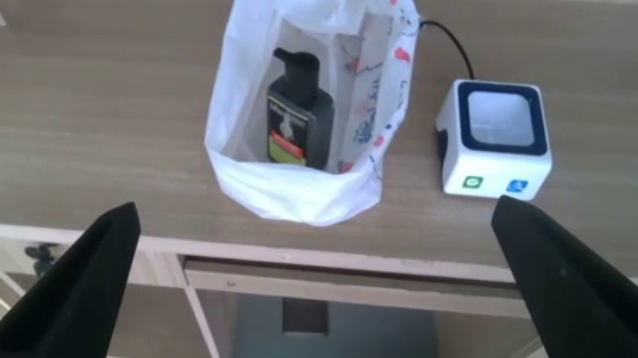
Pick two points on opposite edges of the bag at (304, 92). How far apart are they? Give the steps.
Actual size ≈ 17.1 cm
Endpoints: (215, 79), (406, 108)
Size in the image = sqrt((406 - 215)^2 + (108 - 79)^2) = 193 px
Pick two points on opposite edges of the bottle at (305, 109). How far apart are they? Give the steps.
Actual size ≈ 6.2 cm
Endpoints: (267, 104), (334, 113)
Size in the image = sqrt((334 - 267)^2 + (113 - 104)^2) = 68 px
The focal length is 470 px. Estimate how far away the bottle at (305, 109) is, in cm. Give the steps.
Depth = focal length * actual size / size in the image = 470 * 6.2 / 68 = 42.9 cm
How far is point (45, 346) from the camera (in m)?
0.083
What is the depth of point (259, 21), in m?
0.481
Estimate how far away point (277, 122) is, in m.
0.440
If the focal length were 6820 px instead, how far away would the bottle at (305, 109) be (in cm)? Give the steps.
Depth = focal length * actual size / size in the image = 6820 * 6.2 / 68 = 621.8 cm
